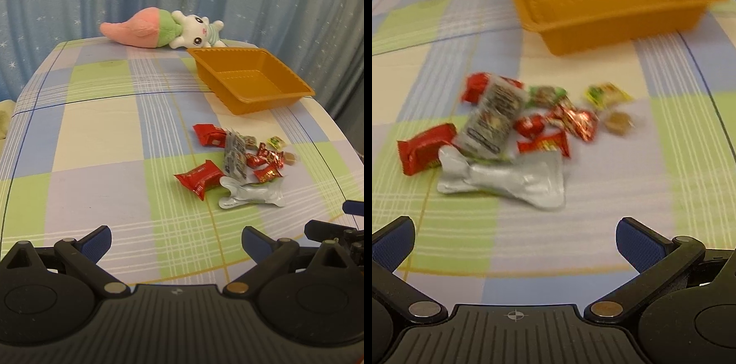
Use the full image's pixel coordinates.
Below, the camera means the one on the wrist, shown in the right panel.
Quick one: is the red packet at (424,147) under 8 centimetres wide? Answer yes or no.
Yes.
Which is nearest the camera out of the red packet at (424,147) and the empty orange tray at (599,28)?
The red packet.
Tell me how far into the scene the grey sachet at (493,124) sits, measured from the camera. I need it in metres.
0.291 metres.
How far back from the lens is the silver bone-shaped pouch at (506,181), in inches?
10.2 inches.
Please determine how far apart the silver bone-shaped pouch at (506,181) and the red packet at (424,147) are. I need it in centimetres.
8.6 centimetres.
